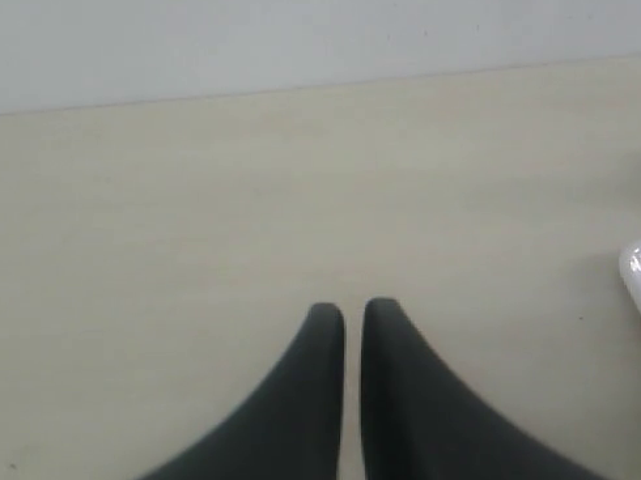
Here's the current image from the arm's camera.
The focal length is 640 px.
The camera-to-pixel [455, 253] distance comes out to 43 centimeters.
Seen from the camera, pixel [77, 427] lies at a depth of 35 centimeters.
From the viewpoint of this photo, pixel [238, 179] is 54 centimeters away.
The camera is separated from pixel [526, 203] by 46 centimeters.
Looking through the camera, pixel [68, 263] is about 47 centimeters away.
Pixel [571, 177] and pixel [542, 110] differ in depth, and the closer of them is pixel [571, 177].
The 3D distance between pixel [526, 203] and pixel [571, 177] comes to 5 centimeters.
